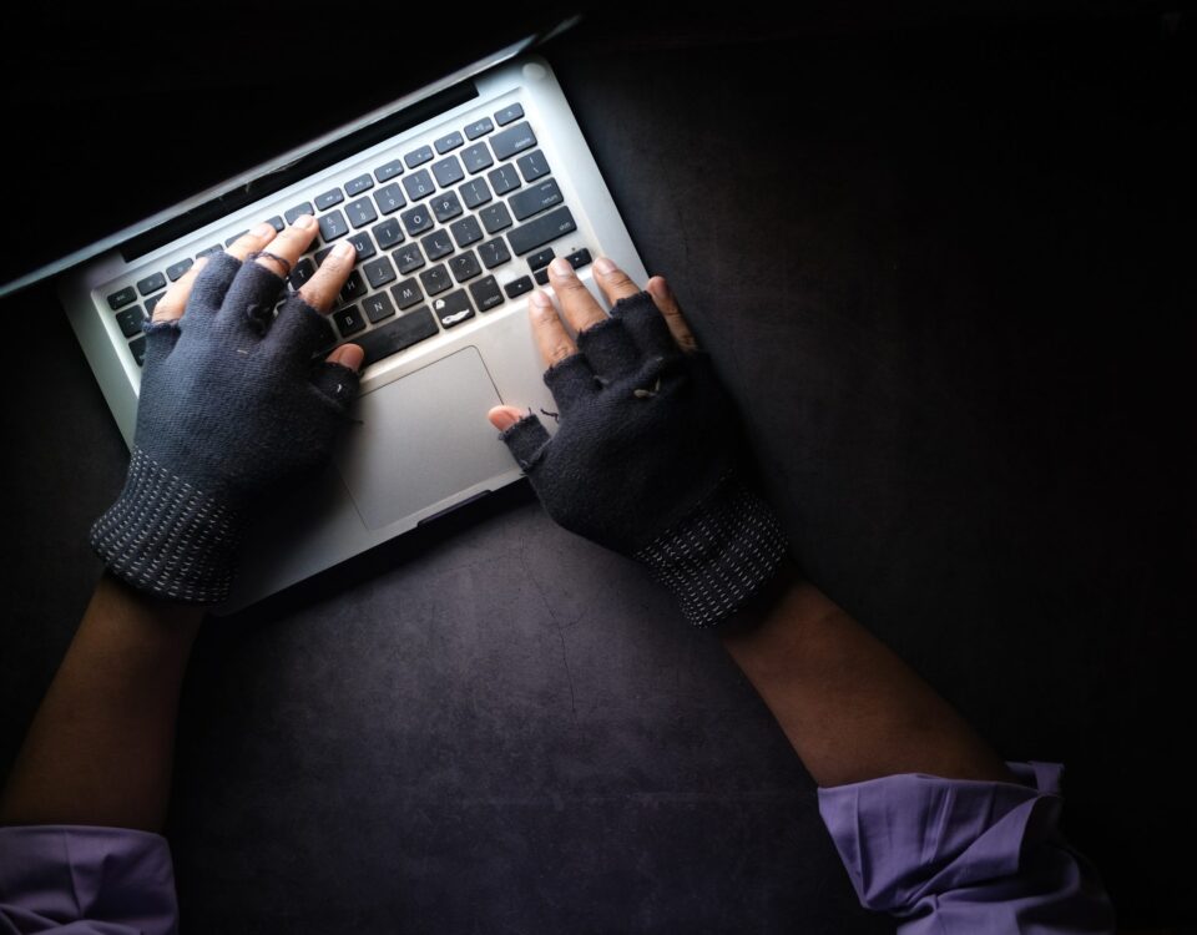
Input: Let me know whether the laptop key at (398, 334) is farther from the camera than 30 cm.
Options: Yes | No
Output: Yes
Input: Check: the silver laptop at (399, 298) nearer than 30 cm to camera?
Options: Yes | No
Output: No
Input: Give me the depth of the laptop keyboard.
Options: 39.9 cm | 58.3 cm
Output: 58.3 cm
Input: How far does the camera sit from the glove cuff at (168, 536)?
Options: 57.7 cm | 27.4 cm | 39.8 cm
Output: 57.7 cm
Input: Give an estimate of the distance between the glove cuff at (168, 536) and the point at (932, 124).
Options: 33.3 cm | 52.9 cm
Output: 52.9 cm
